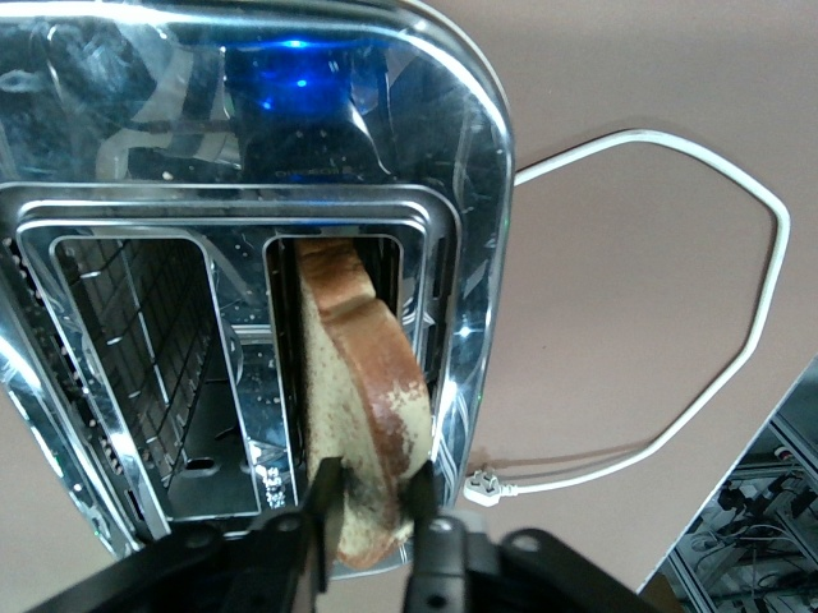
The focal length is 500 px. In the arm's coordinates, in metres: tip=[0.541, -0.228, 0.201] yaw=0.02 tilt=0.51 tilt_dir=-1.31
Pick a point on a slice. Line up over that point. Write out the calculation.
Slice: pixel (364, 385)
Going straight down, the gripper lands at: (379, 488)
Gap right in the image: about -0.002 m
Gap up in the image: about 0.053 m
Image right, in the arm's axes = (cos(yaw), sin(yaw)) = (cos(0.02), sin(0.02)) = (1.000, 0.020)
Image up, in the arm's axes = (-sin(yaw), cos(yaw)) = (-0.020, 1.000)
Move = gap right * image right + gap up * image up = -0.002 * (1.000, 0.020) + 0.053 * (-0.020, 1.000) = (-0.003, 0.053) m
New position = tip + move = (0.541, -0.228) + (-0.003, 0.053) = (0.538, -0.175) m
Distance to move = sqrt((-0.003)^2 + 0.053^2) = 0.053 m
Already lined up (within 0.02 m)? 0.053 >= 0.02, so no
